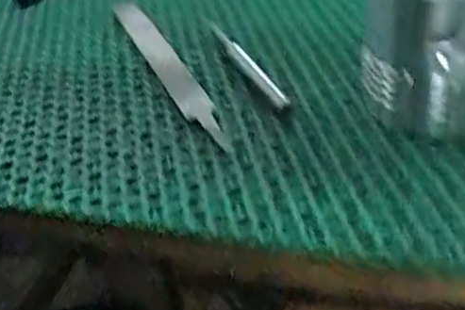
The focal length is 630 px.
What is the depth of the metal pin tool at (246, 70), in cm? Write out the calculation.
Edge pixels: (208, 23), (288, 106)
Real span parallel to the image plane ≈ 7.5 cm
Span in the image = √((288 - 208)² + (106 - 23)²) = 115 px
Depth = focal length × real span / span in the image = 630 × 7.5 / 115 = 41.1 cm
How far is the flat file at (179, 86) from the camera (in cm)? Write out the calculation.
Edge pixels: (122, 2), (229, 152)
Real span parallel to the image plane ≈ 12.4 cm
Span in the image = √((229 - 122)² + (152 - 2)²) = 184 px
Depth = focal length × real span / span in the image = 630 × 12.4 / 184 = 42.5 cm
